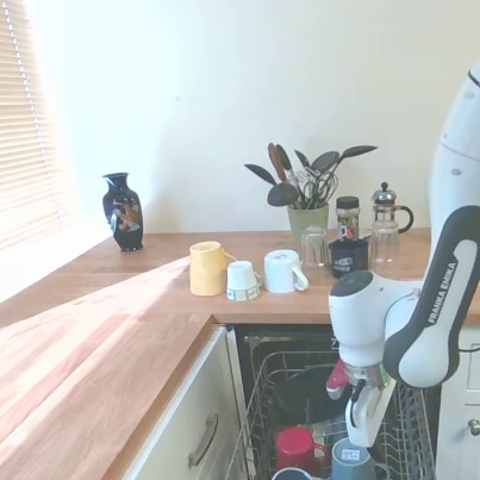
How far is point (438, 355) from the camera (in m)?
0.607
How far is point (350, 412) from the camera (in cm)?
71.5
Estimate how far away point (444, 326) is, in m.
0.597
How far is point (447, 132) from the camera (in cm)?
57.0
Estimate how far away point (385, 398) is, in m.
0.806
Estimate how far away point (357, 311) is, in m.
0.691
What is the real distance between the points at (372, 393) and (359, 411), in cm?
4.1
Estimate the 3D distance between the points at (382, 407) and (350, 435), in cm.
8.3
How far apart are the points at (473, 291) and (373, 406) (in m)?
0.276
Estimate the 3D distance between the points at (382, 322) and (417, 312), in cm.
11.8
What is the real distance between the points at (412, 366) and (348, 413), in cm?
16.6
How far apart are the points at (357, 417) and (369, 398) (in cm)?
3.6
